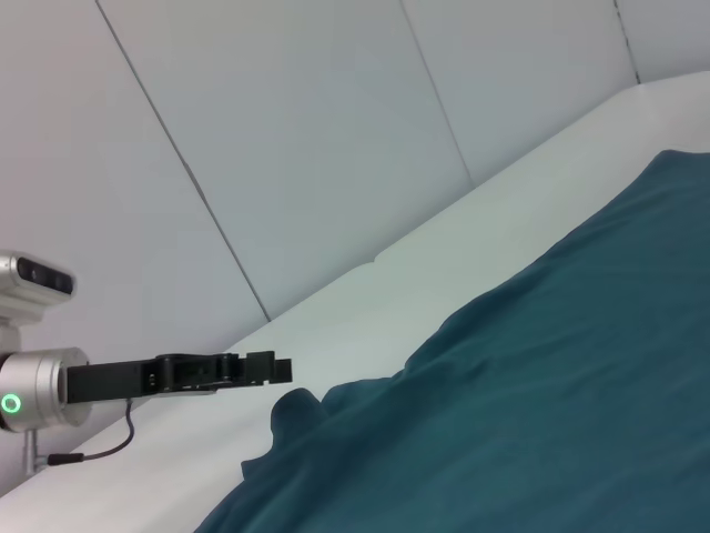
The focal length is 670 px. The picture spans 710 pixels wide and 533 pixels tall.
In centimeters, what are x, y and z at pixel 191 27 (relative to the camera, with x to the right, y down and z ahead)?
(-20.7, -29.5, 82.5)

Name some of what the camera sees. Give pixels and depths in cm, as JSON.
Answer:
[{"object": "shirt", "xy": [533, 411], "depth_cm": 44.5}, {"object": "pale panelled wall", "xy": [333, 133], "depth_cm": 93.0}]

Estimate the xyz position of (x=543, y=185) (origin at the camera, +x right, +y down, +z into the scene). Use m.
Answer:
(0.240, -0.110, 0.890)

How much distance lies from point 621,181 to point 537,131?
0.346 metres

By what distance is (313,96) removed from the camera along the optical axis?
909mm

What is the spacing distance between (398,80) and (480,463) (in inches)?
26.59

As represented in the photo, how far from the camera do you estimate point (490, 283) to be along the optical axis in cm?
67.7

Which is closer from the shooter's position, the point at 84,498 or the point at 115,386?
the point at 115,386

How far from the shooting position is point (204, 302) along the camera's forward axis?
2.858ft

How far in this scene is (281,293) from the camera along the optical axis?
919 millimetres

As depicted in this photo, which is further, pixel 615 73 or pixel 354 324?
pixel 615 73

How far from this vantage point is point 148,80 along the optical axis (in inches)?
31.91

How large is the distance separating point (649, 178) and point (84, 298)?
652 millimetres

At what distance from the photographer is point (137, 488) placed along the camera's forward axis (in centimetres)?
62.1

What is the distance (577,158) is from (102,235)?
0.628m

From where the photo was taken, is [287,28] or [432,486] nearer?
[432,486]

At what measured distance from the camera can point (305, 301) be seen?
90.0 centimetres

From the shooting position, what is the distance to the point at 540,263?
63.8 cm
